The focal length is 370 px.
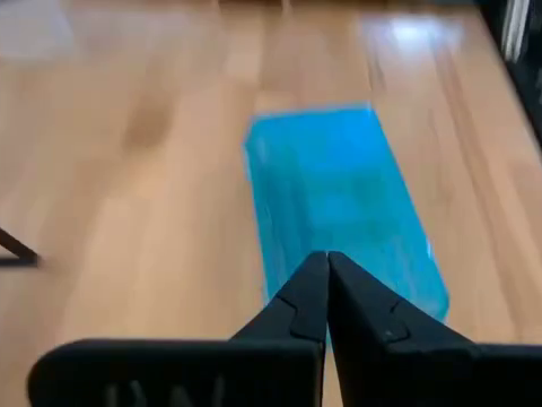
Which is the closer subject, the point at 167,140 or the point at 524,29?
the point at 167,140

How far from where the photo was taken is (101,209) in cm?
36.1

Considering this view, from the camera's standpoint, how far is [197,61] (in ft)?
1.565

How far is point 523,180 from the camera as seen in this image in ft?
1.236

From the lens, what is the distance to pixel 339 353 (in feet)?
0.276

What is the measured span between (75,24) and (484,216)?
572mm

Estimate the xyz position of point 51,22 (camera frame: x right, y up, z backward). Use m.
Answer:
(-0.269, 0.223, -0.464)

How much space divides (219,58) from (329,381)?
39.9cm

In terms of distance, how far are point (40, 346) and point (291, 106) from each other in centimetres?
33.6

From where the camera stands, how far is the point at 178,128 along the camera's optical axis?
41.6 centimetres

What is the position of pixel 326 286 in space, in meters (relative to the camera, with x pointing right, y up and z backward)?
(0.013, -0.018, -0.080)

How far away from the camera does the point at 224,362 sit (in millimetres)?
34

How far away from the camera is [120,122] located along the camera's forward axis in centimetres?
42.0

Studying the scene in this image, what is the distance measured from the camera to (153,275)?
1.064 ft

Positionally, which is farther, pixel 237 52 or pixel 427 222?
pixel 237 52

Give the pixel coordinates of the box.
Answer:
[337, 193]

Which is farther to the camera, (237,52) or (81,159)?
(237,52)

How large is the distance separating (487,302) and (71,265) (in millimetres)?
367
